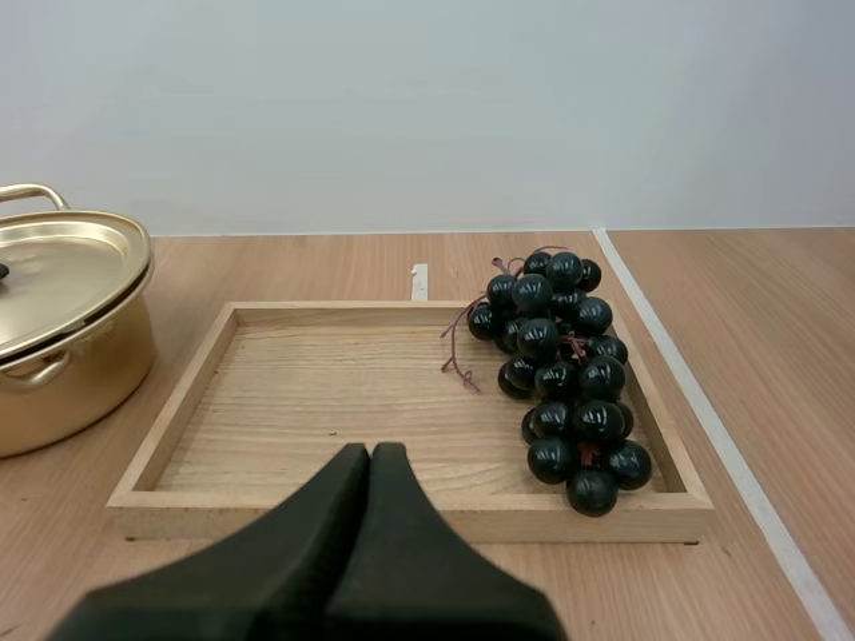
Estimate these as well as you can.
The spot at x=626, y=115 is 0.103m above the work surface.
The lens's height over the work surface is 0.216m.
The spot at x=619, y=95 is 0.118m above the work surface.
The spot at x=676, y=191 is 0.036m above the work surface.
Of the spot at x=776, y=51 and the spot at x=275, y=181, the spot at x=776, y=51 is higher.
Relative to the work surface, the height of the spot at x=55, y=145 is 0.087m.
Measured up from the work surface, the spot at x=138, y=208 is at 0.029m.
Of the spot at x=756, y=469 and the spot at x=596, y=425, the spot at x=756, y=469 is lower.
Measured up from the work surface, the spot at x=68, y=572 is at 0.000m.
